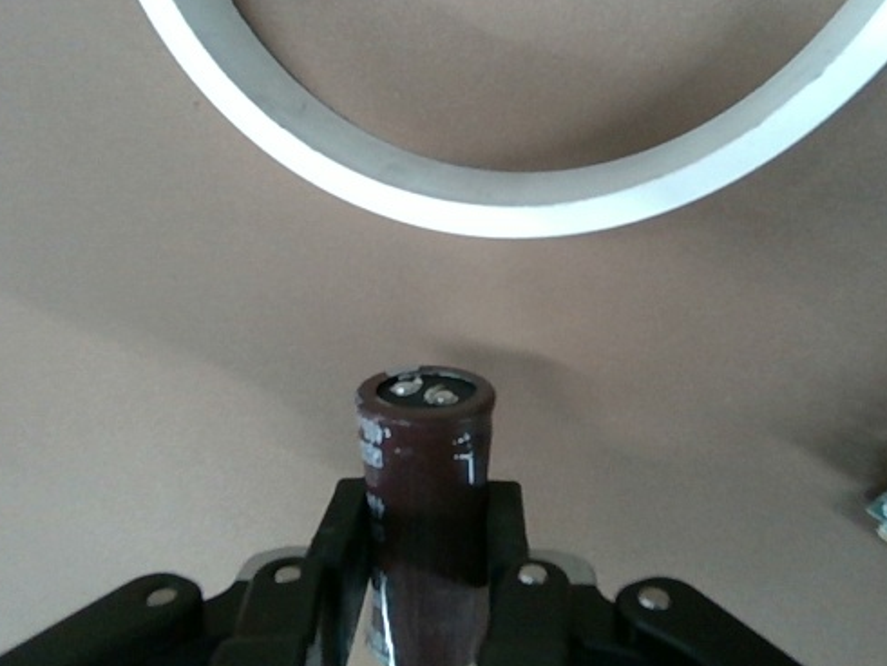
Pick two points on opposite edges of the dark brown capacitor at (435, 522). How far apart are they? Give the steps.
Actual size ≈ 2.3 cm
Opposite edges: (373, 522), (484, 522)
Apparent size = 484 - 373 = 111 px
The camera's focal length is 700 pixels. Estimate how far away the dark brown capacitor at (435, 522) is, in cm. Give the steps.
Distance from the camera = focal length × actual size / apparent size = 700 × 2.3 / 111 = 14.5 cm
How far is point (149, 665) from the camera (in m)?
0.103
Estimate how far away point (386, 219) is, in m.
0.173
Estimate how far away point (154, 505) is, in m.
0.234
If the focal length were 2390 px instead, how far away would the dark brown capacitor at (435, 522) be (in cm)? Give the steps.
Distance from the camera = focal length × actual size / apparent size = 2390 × 2.3 / 111 = 49.5 cm
